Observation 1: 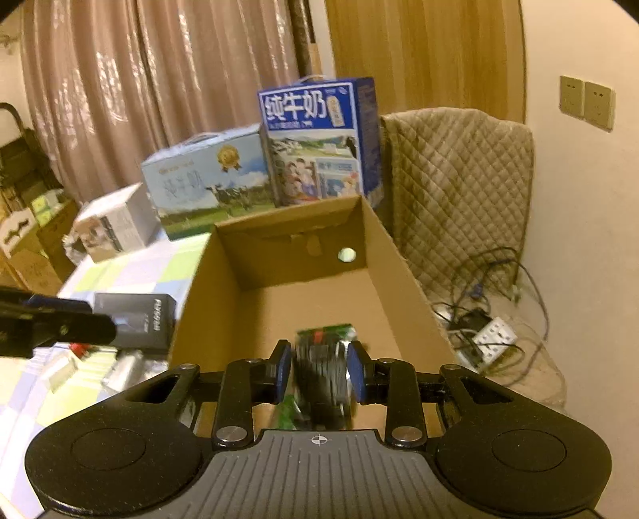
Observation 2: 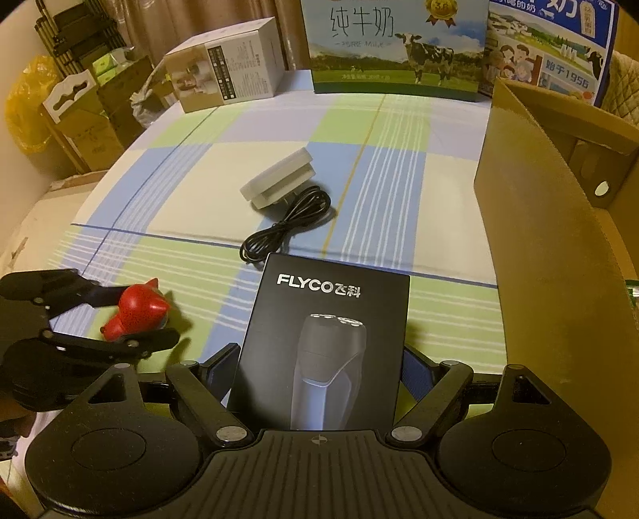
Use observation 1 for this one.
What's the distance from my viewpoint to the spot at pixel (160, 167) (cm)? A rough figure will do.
54 centimeters

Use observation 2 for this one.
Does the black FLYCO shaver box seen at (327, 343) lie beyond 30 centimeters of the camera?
no

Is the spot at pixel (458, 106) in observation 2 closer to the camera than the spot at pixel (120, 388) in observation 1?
no

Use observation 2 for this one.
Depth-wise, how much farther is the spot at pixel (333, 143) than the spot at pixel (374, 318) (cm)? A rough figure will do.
21 centimeters

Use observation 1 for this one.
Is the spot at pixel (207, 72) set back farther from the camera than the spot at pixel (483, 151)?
yes

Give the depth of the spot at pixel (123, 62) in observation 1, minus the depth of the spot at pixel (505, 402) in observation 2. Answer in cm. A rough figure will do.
94 centimeters

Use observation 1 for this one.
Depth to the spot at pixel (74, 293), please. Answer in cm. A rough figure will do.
55 centimeters

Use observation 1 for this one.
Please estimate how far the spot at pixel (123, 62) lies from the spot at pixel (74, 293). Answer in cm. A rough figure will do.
132 centimeters

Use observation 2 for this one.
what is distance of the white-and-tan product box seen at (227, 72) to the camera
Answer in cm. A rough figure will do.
40 centimeters

